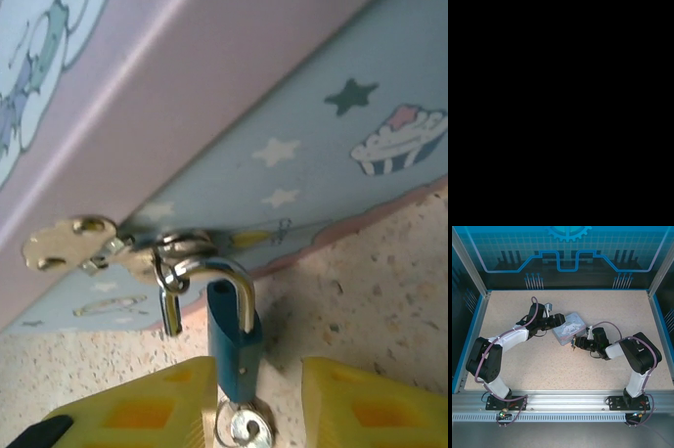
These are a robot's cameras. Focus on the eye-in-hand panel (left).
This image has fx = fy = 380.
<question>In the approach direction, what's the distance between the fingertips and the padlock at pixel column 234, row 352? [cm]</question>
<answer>0.5 cm from the fingertips.</answer>
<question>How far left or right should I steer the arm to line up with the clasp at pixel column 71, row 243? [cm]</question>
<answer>Something like 3.3 cm to the left.</answer>
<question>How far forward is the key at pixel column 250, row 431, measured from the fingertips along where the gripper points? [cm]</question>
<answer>It's 0.7 cm.</answer>
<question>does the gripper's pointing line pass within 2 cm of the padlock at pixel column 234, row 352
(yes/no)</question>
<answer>Yes</answer>
